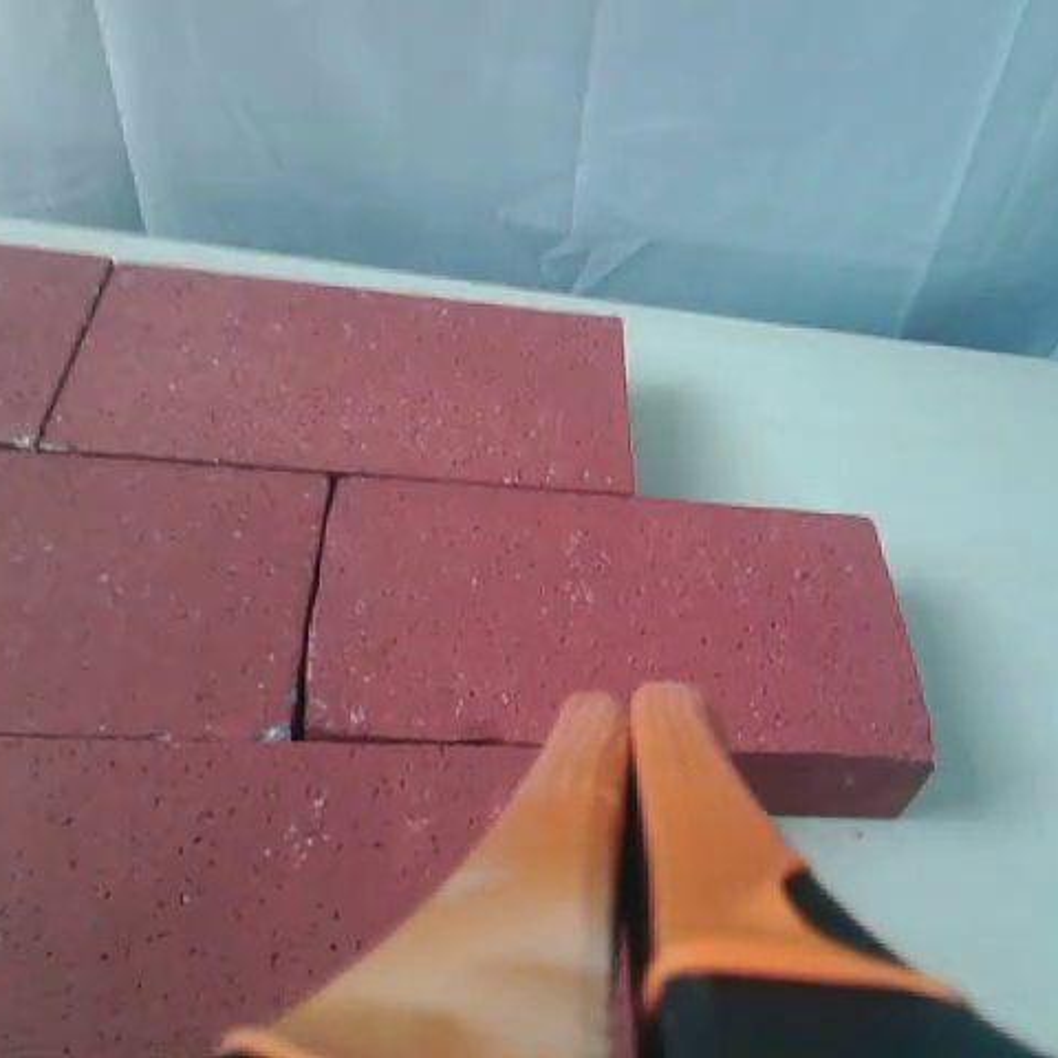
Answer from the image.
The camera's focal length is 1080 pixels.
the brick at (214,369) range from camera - 46.6 centimeters
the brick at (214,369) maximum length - 23.0 centimeters
